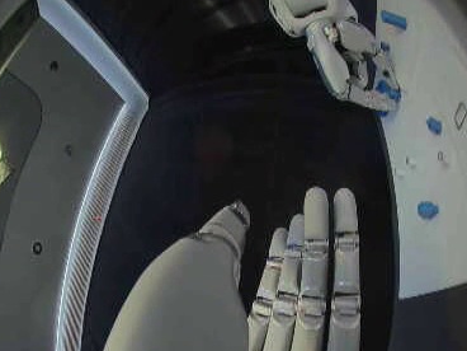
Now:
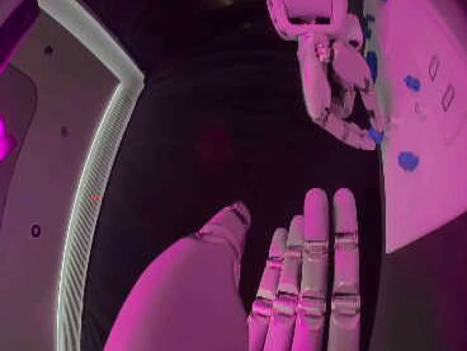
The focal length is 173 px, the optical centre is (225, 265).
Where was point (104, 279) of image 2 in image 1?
[105, 303]
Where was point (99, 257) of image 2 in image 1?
[100, 281]
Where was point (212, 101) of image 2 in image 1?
[216, 126]
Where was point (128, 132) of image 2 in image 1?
[132, 155]
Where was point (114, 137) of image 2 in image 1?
[118, 160]
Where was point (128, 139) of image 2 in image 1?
[132, 162]
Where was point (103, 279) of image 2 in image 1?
[104, 303]
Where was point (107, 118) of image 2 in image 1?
[110, 140]
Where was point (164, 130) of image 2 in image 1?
[167, 155]
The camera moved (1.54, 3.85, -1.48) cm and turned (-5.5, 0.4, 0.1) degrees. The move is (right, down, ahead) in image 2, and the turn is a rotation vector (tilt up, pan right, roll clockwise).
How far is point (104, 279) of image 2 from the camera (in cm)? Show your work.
Match in image 1: (105, 303)
Lens distortion: too large to triangulate
Depth by eye ≈ 100.6 cm
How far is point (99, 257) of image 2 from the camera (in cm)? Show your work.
Match in image 1: (100, 281)
Lens distortion: too large to triangulate
Depth by eye ≈ 106.1 cm
